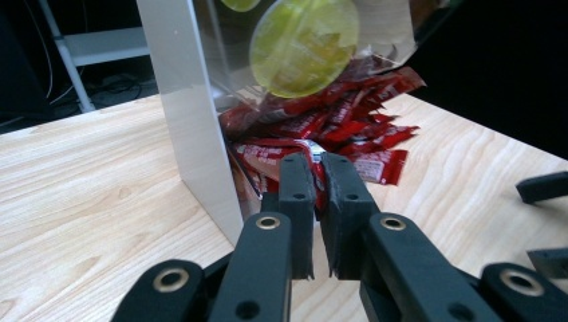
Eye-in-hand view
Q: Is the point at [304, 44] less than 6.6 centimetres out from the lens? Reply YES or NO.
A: NO
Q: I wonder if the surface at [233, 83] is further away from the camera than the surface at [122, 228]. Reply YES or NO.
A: NO
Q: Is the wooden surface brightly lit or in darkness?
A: Brightly lit.
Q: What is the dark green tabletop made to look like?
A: It's pale wood, not dark green.
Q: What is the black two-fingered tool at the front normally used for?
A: Gripping and picking up objects.
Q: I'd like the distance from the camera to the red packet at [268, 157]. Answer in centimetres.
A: Maybe 15.2 centimetres.
